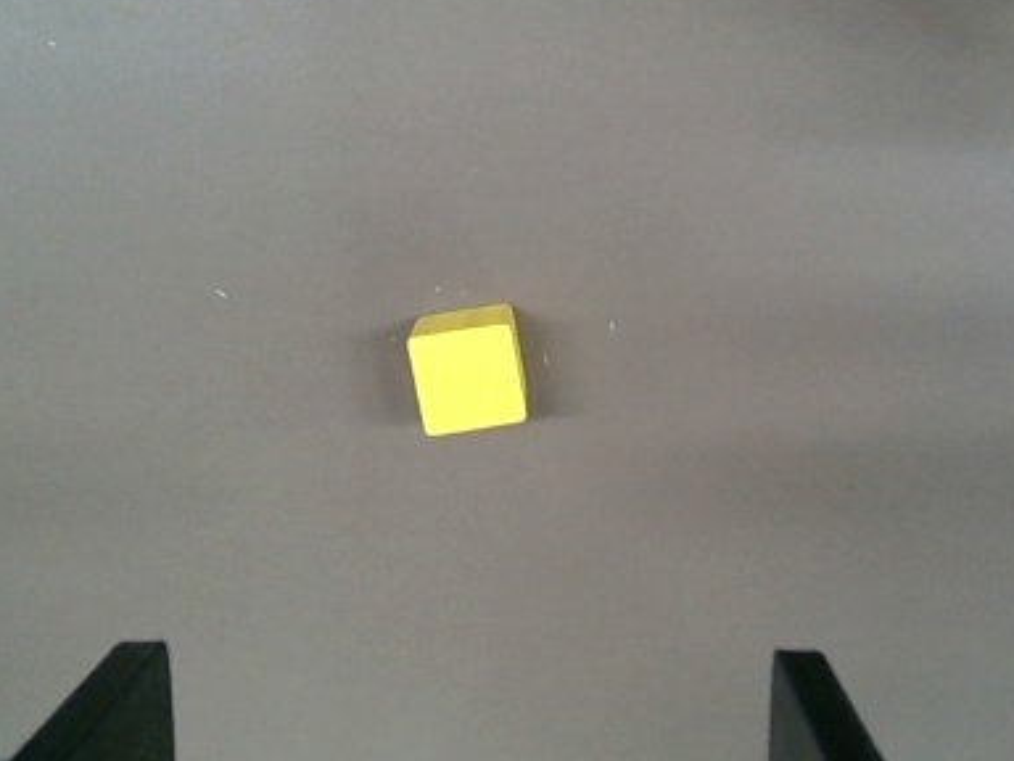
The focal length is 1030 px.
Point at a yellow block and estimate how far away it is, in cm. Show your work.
Position in the image: (468, 363)
Edge pixels: (415, 378), (522, 361)
Size in the image = sqrt((522 - 415)^2 + (378 - 361)^2) = 108 px
True size: about 5.1 cm
Distance = focal length * true size / size in the image = 1030 * 5.1 / 108 = 48.6 cm
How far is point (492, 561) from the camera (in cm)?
55.5
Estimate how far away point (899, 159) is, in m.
0.51
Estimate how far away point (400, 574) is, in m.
0.56
